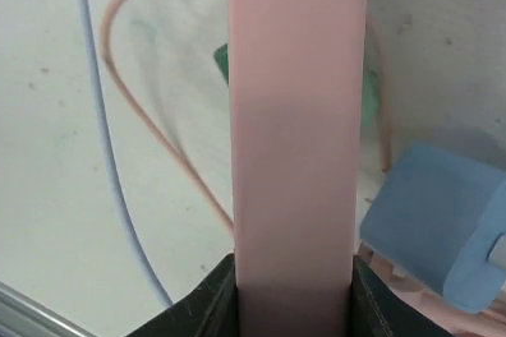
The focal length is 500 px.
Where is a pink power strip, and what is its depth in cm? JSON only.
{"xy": [297, 121], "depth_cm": 9.9}
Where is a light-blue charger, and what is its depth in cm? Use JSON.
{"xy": [456, 230], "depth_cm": 14.7}
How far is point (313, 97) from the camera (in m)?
0.098
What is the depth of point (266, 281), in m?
0.112
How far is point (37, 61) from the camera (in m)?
0.235
